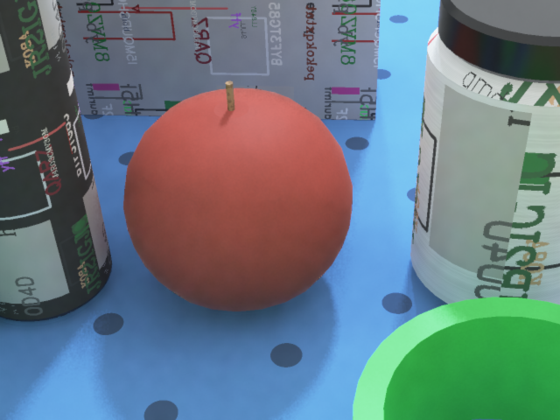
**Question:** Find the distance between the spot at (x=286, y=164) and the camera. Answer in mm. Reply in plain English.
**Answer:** It's about 271 millimeters away.

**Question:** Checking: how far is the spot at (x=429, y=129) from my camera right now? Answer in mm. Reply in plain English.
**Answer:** Approximately 279 millimeters.

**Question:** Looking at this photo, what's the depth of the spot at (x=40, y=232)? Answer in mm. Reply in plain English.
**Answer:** Close to 286 millimeters.

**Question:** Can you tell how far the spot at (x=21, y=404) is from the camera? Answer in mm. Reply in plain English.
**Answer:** The camera is 284 millimeters from the spot at (x=21, y=404).

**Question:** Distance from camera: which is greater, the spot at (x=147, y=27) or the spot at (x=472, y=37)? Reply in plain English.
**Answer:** The more distant is the spot at (x=147, y=27).

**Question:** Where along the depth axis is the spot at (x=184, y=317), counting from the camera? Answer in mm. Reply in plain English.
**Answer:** Somewhere near 314 millimeters.

